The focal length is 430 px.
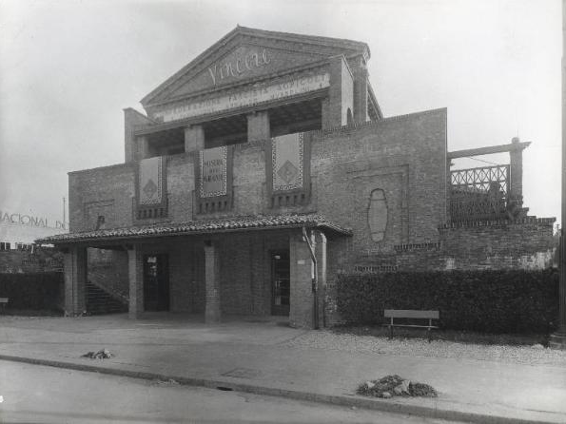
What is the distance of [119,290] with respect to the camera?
2037 cm

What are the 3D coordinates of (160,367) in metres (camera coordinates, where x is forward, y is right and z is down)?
(7.61, -2.18, 2.77)

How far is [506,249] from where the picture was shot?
11.8 meters

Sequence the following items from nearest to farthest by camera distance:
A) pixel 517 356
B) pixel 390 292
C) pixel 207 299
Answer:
pixel 517 356
pixel 390 292
pixel 207 299

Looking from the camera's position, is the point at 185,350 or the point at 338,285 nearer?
the point at 185,350

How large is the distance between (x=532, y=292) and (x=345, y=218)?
278 inches

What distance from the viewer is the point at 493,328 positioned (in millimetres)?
10416

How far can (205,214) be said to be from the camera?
18519 mm

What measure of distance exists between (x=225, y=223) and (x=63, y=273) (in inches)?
391

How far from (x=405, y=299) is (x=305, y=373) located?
5.18m

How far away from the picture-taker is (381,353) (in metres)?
8.77

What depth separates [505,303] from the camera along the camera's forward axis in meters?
10.2

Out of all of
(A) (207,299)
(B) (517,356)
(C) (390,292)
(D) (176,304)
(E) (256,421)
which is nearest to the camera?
(E) (256,421)

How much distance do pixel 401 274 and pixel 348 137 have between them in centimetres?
646

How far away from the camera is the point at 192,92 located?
73.1ft

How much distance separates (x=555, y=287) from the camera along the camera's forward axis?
31.8 ft

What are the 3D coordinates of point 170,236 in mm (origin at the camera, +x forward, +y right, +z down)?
(14872, -3903, 843)

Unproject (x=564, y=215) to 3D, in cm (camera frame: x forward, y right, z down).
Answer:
(906, 597, 7)

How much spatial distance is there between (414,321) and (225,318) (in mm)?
7191

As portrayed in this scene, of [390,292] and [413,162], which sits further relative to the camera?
[413,162]

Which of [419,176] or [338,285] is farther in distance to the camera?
[419,176]

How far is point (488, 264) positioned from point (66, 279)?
15704 millimetres

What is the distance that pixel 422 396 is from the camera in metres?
5.75
